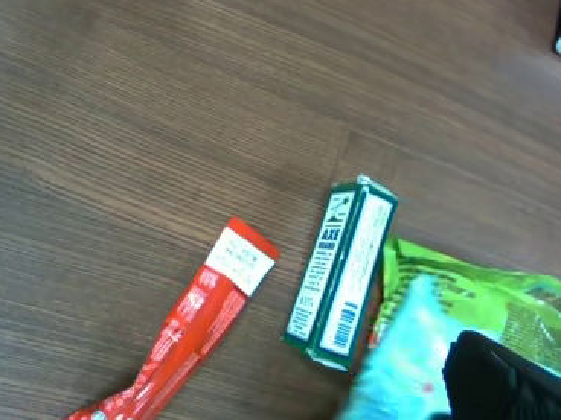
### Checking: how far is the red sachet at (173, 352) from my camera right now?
About 24.4 centimeters from the camera.

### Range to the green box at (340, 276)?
Maybe 26.3 centimeters.

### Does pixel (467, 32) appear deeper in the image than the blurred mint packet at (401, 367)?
yes

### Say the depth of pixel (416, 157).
33.1 centimeters or so.

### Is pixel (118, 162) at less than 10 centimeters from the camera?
no

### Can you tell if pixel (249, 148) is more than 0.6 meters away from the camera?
no

